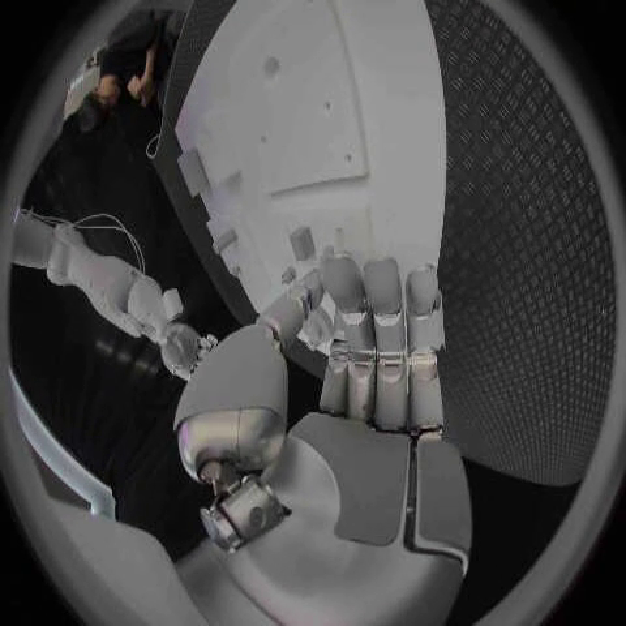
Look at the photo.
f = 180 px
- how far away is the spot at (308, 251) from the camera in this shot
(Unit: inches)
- About 6 in.
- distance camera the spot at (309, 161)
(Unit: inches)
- About 5 in.
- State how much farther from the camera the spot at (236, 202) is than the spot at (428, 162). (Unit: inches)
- About 5 in.
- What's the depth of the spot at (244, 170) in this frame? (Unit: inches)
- About 7 in.
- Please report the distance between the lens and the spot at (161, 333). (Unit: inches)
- About 11 in.
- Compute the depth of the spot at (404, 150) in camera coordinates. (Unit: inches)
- About 3 in.
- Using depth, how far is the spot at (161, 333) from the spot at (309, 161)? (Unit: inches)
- About 15 in.
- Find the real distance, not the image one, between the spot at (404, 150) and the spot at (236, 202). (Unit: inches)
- About 8 in.
